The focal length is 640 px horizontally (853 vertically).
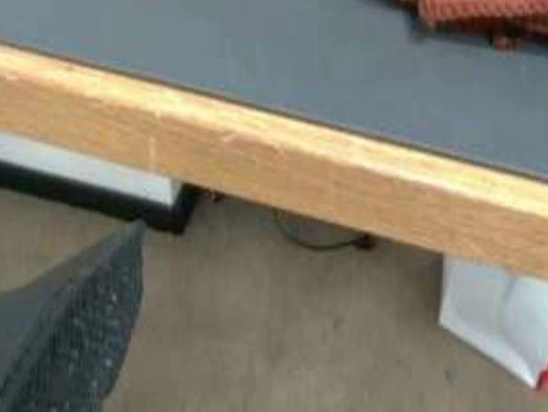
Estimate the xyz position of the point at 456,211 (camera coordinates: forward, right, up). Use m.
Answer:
(0.198, 0.059, -0.001)

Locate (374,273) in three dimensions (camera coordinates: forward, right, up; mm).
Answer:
(1135, 186, -93)

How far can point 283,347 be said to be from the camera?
1.04 metres

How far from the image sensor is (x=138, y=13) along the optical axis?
0.802 ft

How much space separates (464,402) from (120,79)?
873mm

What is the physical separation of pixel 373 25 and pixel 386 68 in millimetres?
22

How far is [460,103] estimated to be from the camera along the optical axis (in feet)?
0.71

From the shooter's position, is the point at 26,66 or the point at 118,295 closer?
the point at 118,295

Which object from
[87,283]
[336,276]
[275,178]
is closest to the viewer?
[87,283]

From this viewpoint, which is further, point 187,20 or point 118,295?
point 187,20

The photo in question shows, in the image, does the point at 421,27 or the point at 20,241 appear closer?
the point at 421,27

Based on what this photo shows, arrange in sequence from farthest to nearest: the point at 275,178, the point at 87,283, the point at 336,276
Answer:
the point at 336,276, the point at 275,178, the point at 87,283

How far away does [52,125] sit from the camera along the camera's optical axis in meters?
0.23

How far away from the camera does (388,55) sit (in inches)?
9.22

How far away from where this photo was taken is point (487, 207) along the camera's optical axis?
193 millimetres

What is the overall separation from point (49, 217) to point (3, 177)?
11.8 centimetres

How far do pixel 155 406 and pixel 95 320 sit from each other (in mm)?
922

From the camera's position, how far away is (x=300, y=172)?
8.23 inches

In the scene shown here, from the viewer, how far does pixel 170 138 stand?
0.22m

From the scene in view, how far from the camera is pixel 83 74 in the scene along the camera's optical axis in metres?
0.23

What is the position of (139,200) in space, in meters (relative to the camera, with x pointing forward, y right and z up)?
(1.219, -0.245, 0.006)

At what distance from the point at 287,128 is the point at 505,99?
0.08m

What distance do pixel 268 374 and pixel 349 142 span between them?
0.84 metres
